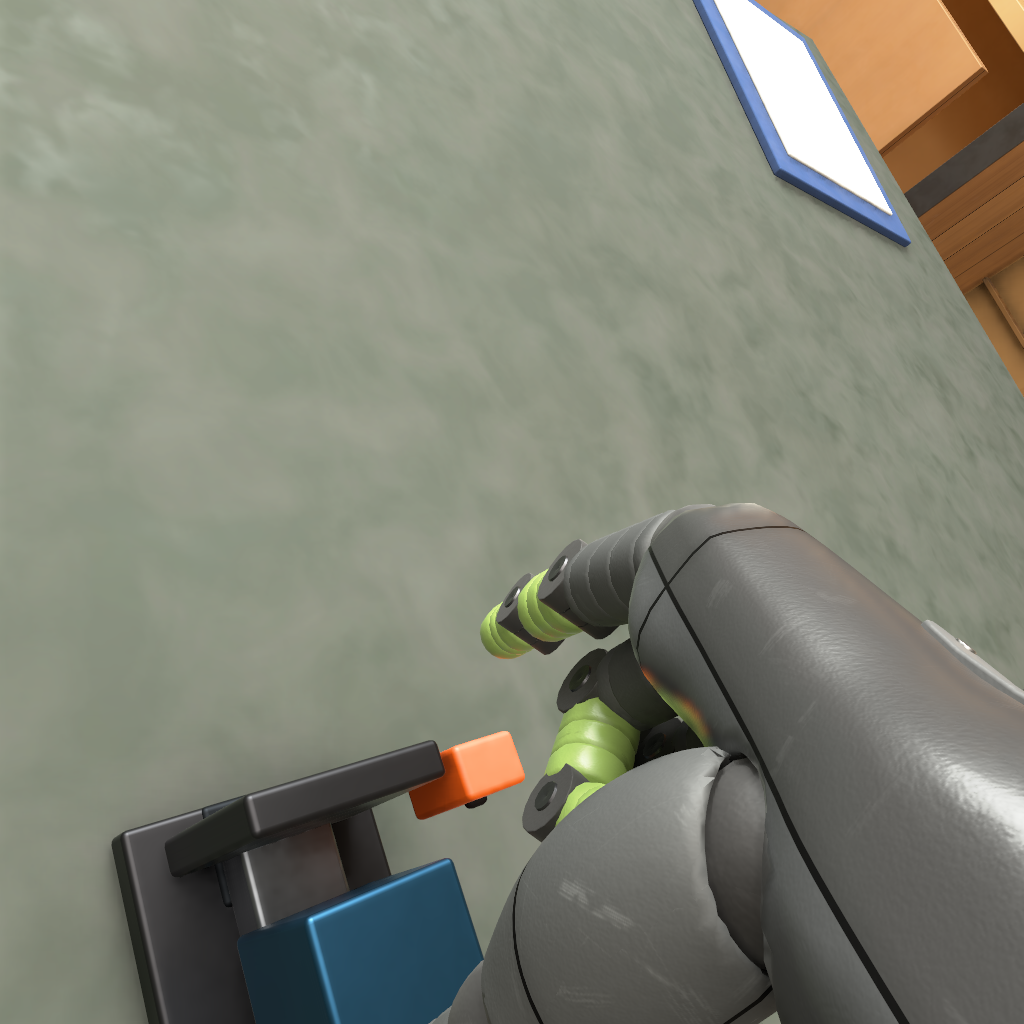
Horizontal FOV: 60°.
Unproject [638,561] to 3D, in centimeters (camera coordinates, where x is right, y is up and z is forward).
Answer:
(2.2, -0.8, 15.0)

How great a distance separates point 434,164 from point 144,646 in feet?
1.14

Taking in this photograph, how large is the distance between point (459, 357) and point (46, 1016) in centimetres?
32.2

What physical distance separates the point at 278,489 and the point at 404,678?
0.294 feet

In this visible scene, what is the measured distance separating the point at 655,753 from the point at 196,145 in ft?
1.18

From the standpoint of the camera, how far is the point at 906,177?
1832 millimetres

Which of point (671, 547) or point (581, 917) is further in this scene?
point (671, 547)

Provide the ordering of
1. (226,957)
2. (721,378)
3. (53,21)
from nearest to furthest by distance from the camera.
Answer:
(226,957), (53,21), (721,378)

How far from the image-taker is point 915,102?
1.42 meters

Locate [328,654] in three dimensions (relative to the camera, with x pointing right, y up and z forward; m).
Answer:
(-0.068, -0.053, 0.327)

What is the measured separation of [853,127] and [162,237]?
1092 millimetres

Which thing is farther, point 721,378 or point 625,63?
point 625,63

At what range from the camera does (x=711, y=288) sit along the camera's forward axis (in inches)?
26.66

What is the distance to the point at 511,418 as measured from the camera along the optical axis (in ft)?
1.50

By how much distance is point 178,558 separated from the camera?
1.010ft

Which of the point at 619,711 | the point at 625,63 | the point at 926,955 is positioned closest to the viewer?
the point at 926,955

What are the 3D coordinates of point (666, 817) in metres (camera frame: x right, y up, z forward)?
(0.017, -0.033, 0.095)

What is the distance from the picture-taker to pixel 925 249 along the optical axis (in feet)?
3.69

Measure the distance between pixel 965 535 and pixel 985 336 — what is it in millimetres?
468

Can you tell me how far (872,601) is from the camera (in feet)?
0.36

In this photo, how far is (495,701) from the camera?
0.37 m

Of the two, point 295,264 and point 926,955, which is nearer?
point 926,955

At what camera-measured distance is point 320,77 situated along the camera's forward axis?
488 mm
